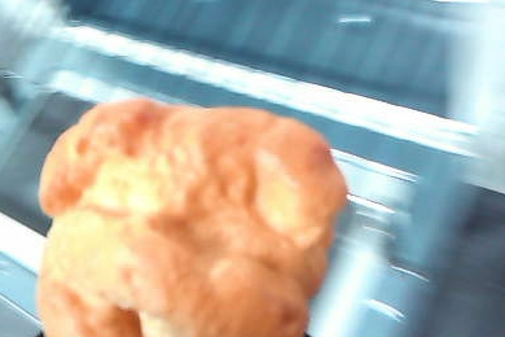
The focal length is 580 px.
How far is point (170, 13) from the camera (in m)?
0.409
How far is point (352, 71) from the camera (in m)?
0.340
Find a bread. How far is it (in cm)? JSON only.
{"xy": [185, 252], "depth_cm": 8.4}
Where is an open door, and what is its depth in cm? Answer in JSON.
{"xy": [5, 198], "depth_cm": 41.4}
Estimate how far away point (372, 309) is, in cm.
29.1
